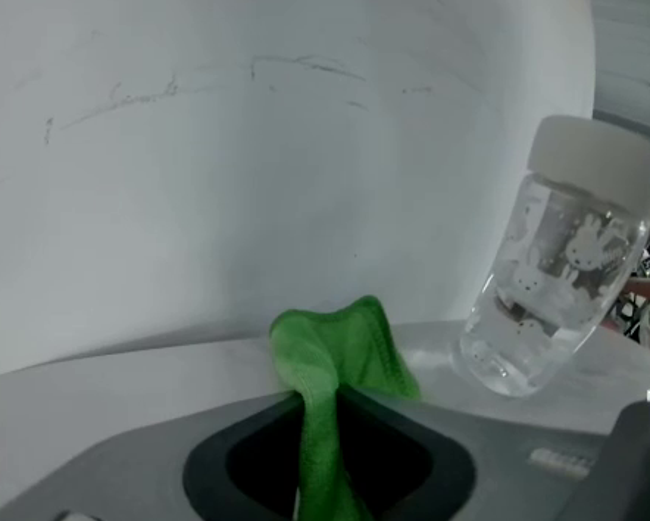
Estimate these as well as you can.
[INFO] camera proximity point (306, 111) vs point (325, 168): point (306, 111)
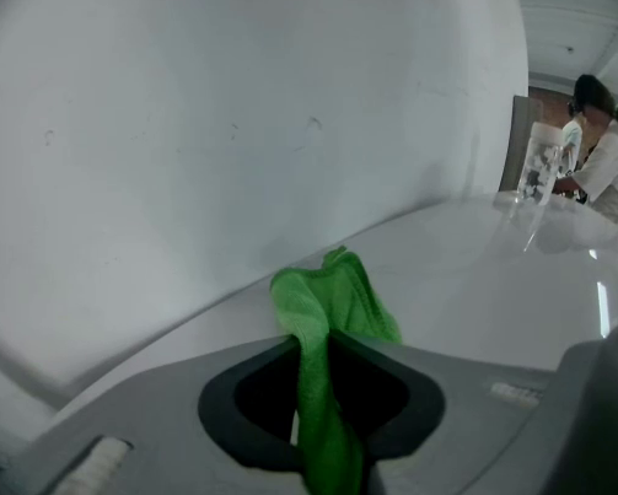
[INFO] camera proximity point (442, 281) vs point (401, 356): point (401, 356)
